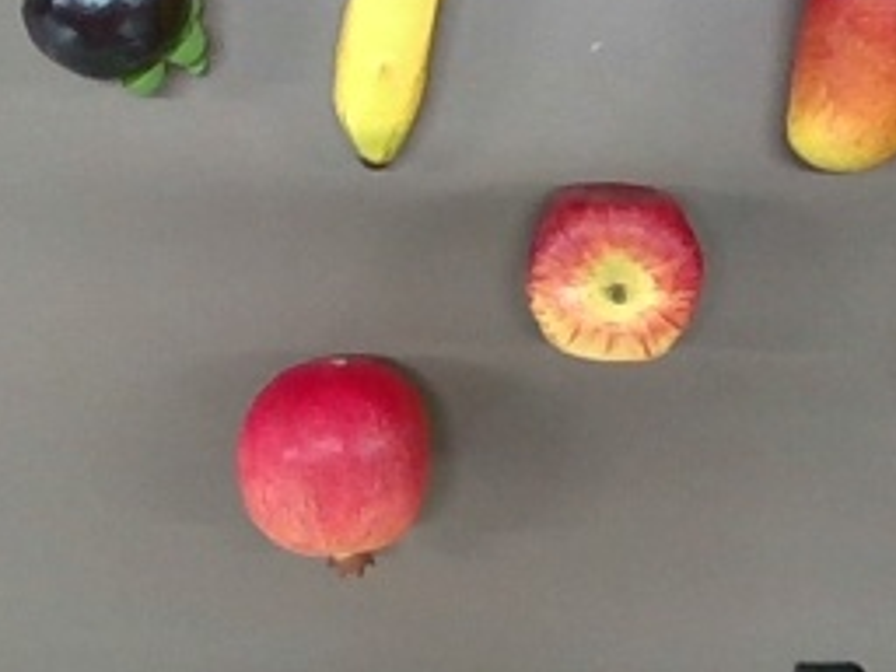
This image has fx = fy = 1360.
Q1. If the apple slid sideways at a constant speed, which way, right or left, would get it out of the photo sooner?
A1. right

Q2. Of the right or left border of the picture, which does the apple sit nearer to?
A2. right

